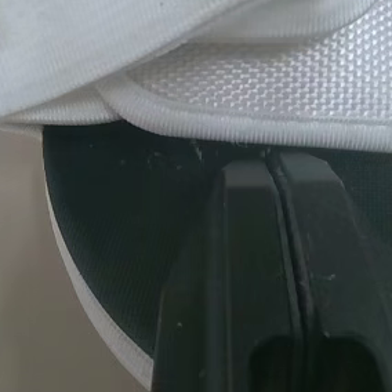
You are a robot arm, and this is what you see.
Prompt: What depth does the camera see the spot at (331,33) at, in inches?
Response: 3.7

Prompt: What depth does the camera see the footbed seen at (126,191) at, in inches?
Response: 4.0

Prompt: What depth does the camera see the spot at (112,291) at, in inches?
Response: 3.8

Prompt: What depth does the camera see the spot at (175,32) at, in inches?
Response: 3.3

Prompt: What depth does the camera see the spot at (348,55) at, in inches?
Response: 3.7

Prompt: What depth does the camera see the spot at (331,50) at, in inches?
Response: 3.7

